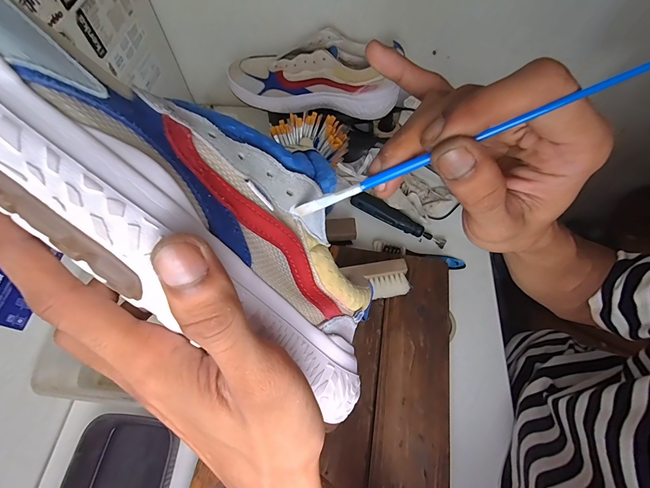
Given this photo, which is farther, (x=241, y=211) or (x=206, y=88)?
(x=206, y=88)

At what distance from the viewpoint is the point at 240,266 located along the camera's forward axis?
0.138 meters

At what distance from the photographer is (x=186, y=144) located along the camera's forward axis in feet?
0.440

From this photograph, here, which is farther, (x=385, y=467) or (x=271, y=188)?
(x=385, y=467)

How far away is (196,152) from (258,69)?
1.541 feet

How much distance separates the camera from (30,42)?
98mm

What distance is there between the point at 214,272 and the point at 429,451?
385mm

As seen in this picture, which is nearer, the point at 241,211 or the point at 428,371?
the point at 241,211

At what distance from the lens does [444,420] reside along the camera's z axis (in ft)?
1.267

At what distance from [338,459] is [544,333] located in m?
0.401

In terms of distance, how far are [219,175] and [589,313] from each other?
0.412 m

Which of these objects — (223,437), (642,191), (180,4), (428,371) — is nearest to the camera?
(223,437)

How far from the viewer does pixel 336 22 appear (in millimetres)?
551

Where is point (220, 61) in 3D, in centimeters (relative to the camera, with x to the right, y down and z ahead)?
(-20.8, -36.3, 63.3)

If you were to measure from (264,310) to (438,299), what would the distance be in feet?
1.166

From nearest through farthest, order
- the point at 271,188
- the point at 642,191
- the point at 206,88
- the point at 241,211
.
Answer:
1. the point at 241,211
2. the point at 271,188
3. the point at 206,88
4. the point at 642,191

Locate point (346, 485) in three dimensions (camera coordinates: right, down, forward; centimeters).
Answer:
(2.5, 27.6, 36.3)

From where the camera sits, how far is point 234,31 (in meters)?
0.583

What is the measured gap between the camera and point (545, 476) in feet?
0.960

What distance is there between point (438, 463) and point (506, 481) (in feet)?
0.310

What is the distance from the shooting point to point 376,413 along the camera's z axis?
38.8 centimetres

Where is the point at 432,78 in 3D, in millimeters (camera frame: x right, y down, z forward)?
(60, -92, 177)

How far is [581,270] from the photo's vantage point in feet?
0.972
